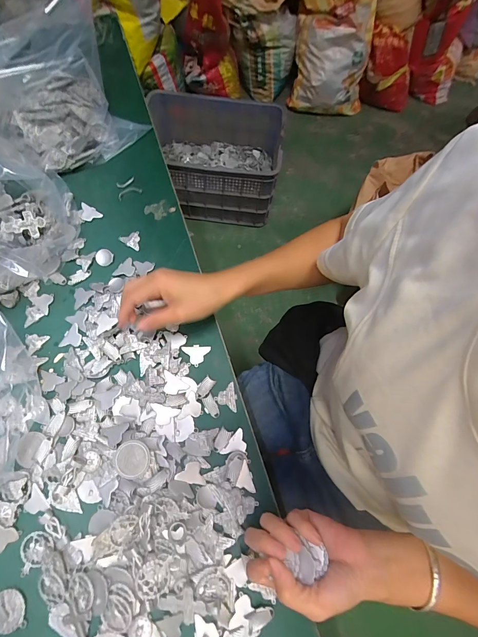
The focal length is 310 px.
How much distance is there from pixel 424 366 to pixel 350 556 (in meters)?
0.189

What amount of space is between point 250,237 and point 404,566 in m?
1.177

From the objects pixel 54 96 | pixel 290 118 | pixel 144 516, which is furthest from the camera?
pixel 290 118

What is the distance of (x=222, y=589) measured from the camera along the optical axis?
30.7cm

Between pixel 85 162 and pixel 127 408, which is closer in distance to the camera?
pixel 127 408

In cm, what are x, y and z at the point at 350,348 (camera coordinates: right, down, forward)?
(9.8, 2.8, 28.5)

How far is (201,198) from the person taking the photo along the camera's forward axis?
1252mm

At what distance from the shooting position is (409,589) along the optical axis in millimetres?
274

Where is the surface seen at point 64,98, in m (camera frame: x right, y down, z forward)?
(-0.271, -0.338, 0.483)

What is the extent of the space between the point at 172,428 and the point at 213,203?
108.3 cm

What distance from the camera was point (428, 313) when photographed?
22.7 cm

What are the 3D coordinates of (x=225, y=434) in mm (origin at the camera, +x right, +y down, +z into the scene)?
(-17, 139, 363)

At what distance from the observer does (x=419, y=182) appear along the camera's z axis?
0.787ft

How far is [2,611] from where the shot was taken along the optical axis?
28.8 centimetres

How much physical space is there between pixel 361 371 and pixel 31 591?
0.403 m

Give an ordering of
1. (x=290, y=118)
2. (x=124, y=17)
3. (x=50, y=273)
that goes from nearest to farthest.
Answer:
(x=50, y=273) → (x=124, y=17) → (x=290, y=118)

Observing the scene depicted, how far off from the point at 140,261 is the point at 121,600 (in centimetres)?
39.4

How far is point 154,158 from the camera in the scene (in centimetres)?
50.5

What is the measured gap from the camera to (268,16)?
56.31 inches

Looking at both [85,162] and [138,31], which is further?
[138,31]

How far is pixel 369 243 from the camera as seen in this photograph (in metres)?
0.281

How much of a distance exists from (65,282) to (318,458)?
44.4cm

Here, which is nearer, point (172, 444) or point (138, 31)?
point (172, 444)
